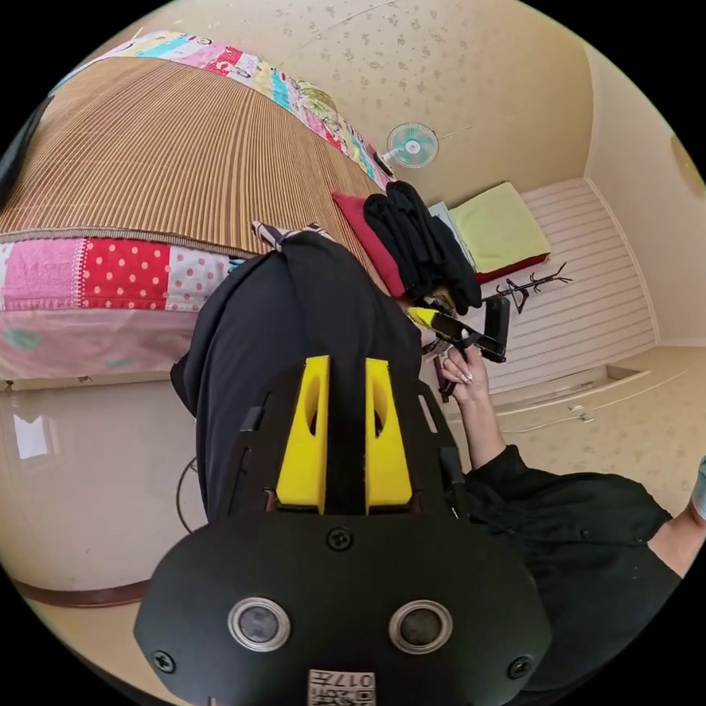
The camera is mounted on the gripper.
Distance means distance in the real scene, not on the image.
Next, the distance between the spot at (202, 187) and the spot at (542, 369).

Just about 331.5 cm.

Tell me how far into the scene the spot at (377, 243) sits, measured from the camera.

Maybe 70.0 cm.

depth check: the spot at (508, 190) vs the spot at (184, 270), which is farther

The spot at (508, 190) lies farther out.

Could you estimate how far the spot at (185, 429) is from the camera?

It's roughly 72.8 cm from the lens.

